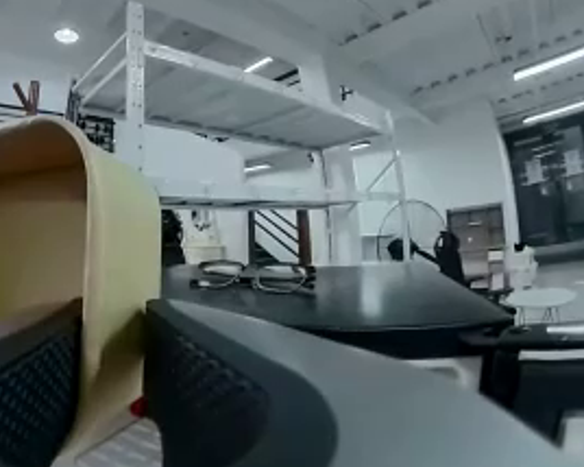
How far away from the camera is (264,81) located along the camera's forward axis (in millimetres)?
1231

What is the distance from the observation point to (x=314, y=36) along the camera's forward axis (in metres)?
2.67

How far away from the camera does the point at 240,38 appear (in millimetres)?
2127

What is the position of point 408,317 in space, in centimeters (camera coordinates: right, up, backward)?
(8.4, -6.0, -26.0)

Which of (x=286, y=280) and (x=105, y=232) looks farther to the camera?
(x=286, y=280)

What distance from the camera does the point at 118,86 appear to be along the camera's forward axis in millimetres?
1006

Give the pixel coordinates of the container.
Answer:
[42,247]

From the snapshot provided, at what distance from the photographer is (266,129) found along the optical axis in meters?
1.94

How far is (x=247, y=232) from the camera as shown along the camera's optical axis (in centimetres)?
443.6

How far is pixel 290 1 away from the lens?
7.228 feet

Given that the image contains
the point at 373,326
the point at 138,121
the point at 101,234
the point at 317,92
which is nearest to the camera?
the point at 101,234

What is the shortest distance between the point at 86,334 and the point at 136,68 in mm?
900

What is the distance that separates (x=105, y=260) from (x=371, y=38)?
3418 millimetres

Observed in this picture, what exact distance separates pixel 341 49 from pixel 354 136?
4.302 ft

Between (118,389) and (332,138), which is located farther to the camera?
(332,138)

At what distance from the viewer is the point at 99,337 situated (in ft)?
0.30

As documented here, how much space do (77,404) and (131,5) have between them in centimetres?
105.7

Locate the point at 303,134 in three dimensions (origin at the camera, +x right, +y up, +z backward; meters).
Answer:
(0.099, 0.611, -2.128)
